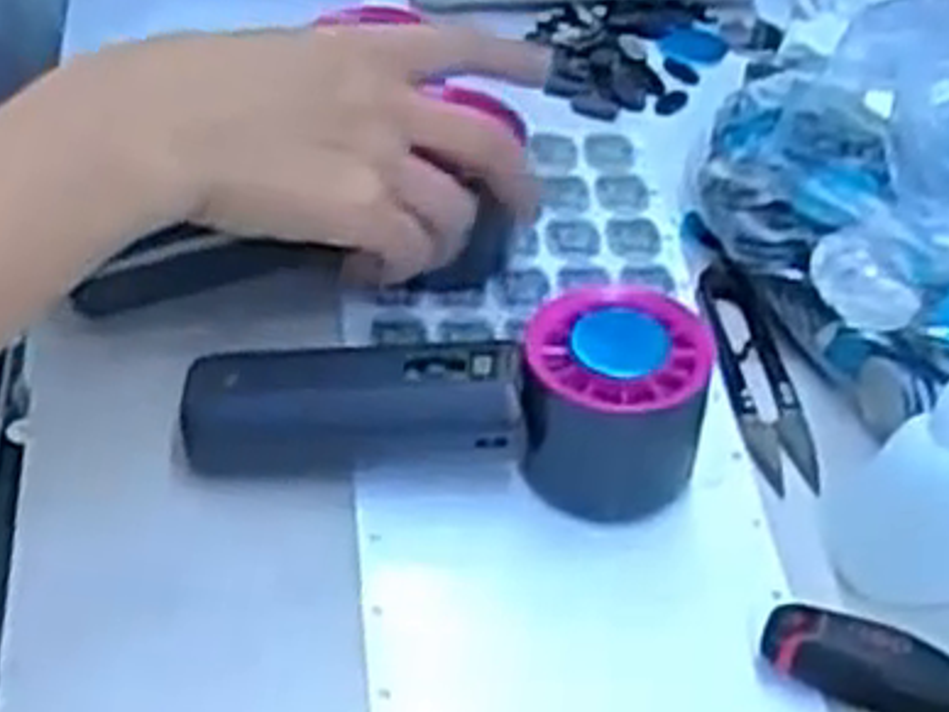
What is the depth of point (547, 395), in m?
0.504
